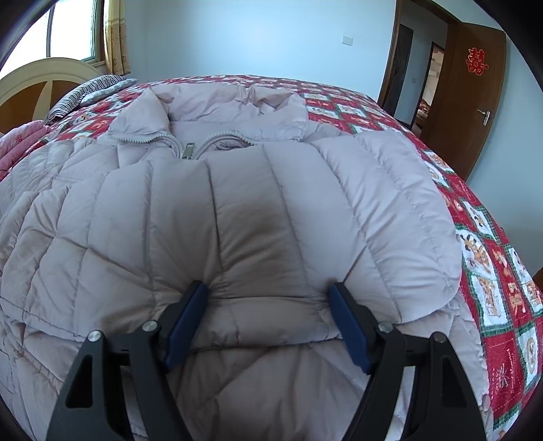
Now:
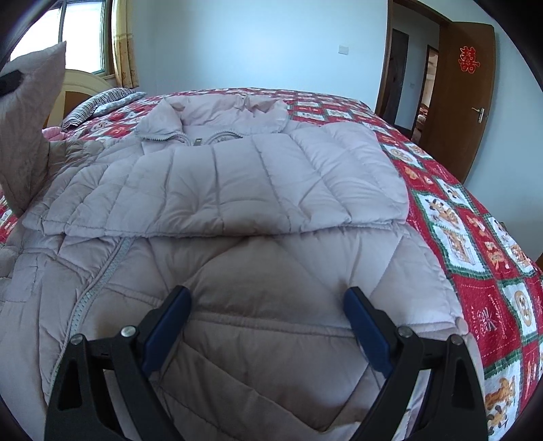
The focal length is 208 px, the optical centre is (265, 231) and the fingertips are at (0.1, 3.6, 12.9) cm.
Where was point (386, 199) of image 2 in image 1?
[442, 278]
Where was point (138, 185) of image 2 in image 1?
[102, 243]
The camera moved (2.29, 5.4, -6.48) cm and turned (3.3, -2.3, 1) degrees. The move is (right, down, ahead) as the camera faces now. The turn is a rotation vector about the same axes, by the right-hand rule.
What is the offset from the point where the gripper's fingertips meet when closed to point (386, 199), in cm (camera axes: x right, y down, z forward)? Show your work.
Same point in image 1: (442, 278)
Lens distortion: too large to triangulate
Depth ≈ 14.9 cm
Right of the camera ≈ 10.0 cm
Down from the camera ≈ -2.7 cm
Offset = (right, down, depth) - fingertips = (10.0, -2.7, 14.9) - (0.1, 3.6, 12.9) = (9.9, -6.3, 2.0) cm
If I closed now, would that point be between the fingertips? no
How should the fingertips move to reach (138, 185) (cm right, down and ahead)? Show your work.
Same point in image 1: (102, 243)
Lens distortion: too large to triangulate
Depth ≈ 16.9 cm
Right of the camera ≈ -12.1 cm
Down from the camera ≈ -4.4 cm
Offset = (right, down, depth) - fingertips = (-12.1, -4.4, 16.9) - (0.1, 3.6, 12.9) = (-12.2, -8.0, 4.0) cm
If I closed now, would that point be between the fingertips? no
